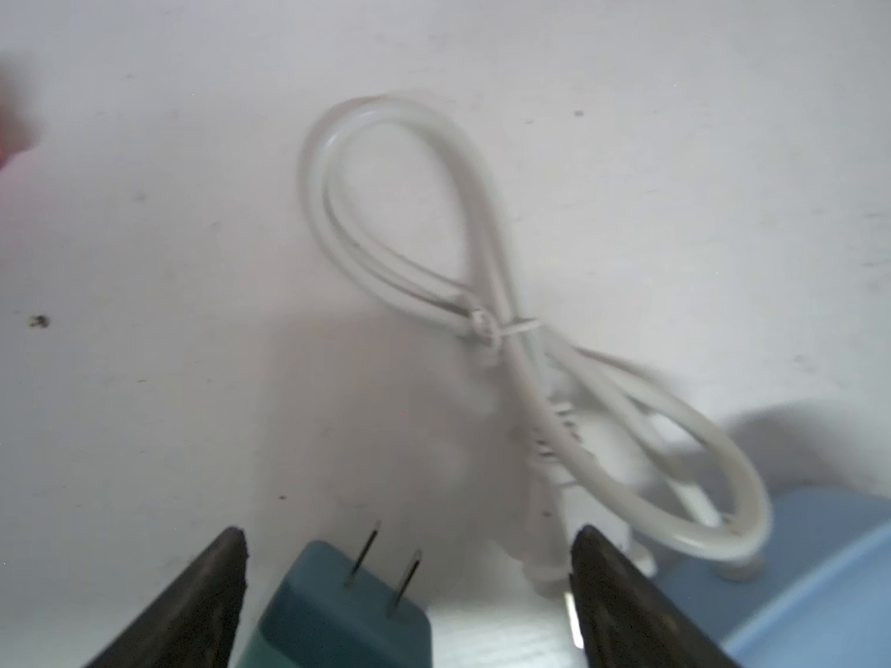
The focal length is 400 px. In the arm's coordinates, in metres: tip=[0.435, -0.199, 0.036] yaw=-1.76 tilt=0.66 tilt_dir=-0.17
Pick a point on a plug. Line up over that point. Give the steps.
Plug: pixel (333, 623)
Where the gripper would land: (404, 519)
Error right in the image ≈ -0.017 m
Error up in the image ≈ -0.014 m
Image right, in the arm's axes = (cos(yaw), sin(yaw)) = (cos(-1.76), sin(-1.76)) = (-0.188, -0.982)
Image up, in the arm's axes = (-sin(yaw), cos(yaw)) = (0.982, -0.188)
Move = error right × image right + error up × image up = -0.017 × (-0.188, -0.982) + (-0.014) × (0.982, -0.188) = (-0.011, 0.019) m
Target = tip + move = (0.435, -0.199) + (-0.011, 0.019) = (0.424, -0.180) m
Length of the move = √((-0.011)² + 0.019²) = 0.022 m
Lined up to begin with (within 0.02 m)? 0.022 ≥ 0.02, so no
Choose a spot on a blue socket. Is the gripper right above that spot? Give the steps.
Blue socket: pixel (850, 585)
Where the gripper would land: (404, 519)
Error right in the image ≈ 0.101 m
Error up in the image ≈ -0.006 m
Image right, in the arm's axes = (cos(yaw), sin(yaw)) = (cos(-1.76), sin(-1.76)) = (-0.188, -0.982)
Image up, in the arm's axes = (-sin(yaw), cos(yaw)) = (0.982, -0.188)
Move = error right × image right + error up × image up = 0.101 × (-0.188, -0.982) + (-0.006) × (0.982, -0.188) = (-0.025, -0.098) m
Target = tip + move = (0.435, -0.199) + (-0.025, -0.098) = (0.410, -0.297) m
Length of the move = √((-0.025)² + (-0.098)²) = 0.101 m
Lined up (within 0.02 m)? 0.101 ≥ 0.02, so no
